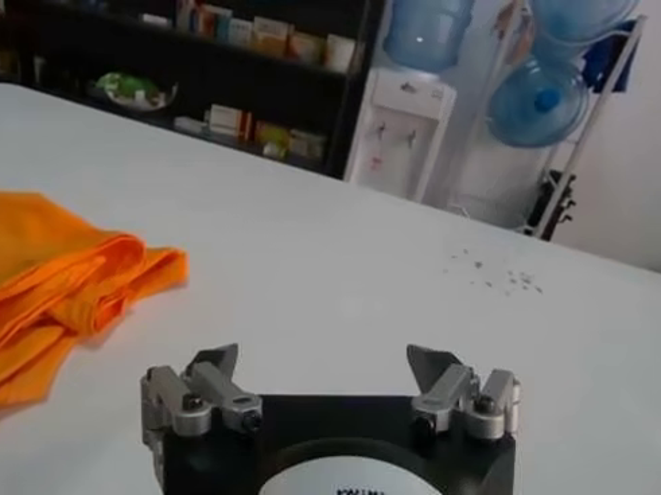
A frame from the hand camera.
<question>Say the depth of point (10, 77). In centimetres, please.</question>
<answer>Approximately 202.2cm.</answer>
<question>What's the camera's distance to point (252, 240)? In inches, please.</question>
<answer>Somewhere near 19.0in.</answer>
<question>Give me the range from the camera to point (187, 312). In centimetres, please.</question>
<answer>Looks like 36.0cm.</answer>
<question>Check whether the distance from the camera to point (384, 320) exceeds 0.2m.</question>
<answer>yes</answer>
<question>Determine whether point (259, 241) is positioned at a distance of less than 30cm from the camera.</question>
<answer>no</answer>
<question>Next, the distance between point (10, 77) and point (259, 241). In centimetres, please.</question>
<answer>About 227.0cm apart.</answer>
